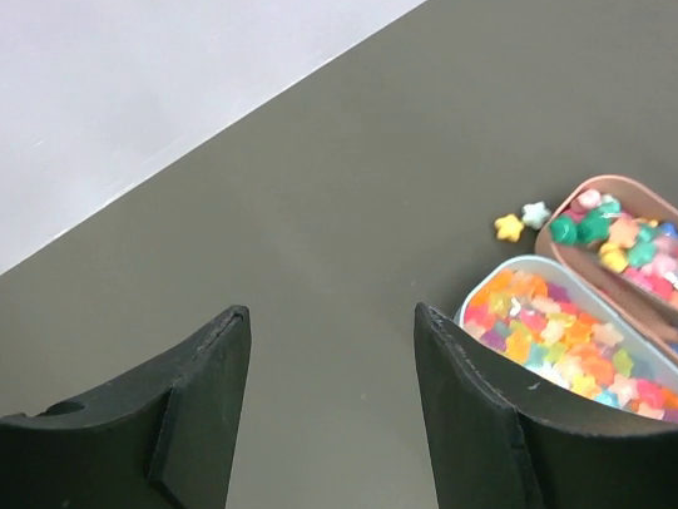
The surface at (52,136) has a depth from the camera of 14 inches.
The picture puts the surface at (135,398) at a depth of 3 inches.
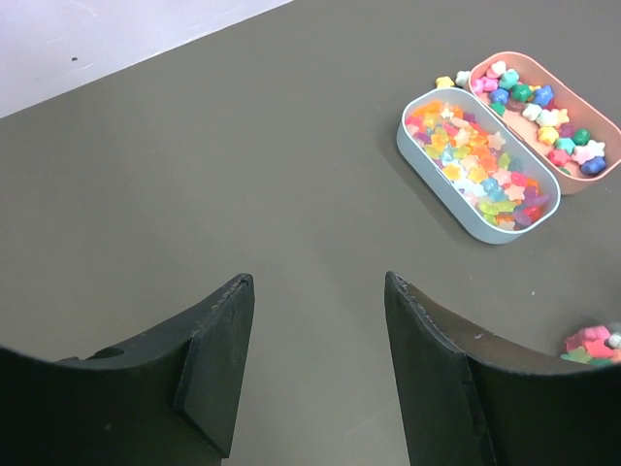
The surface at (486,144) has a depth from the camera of 18 inches.
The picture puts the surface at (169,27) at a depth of 20 inches.
